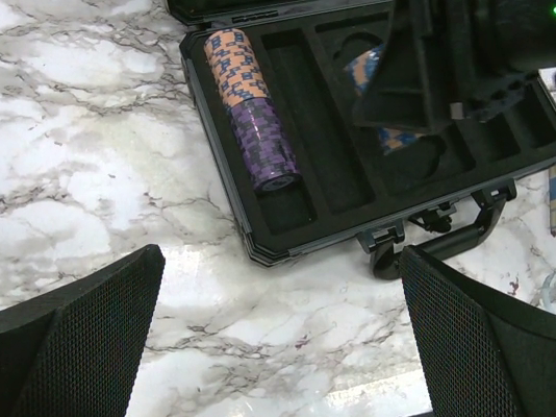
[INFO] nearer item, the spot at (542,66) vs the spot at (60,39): spot at (542,66)
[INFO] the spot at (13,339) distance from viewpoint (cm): 7.5
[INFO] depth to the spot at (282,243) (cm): 30.8
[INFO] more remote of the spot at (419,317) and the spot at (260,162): spot at (260,162)
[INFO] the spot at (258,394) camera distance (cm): 33.4
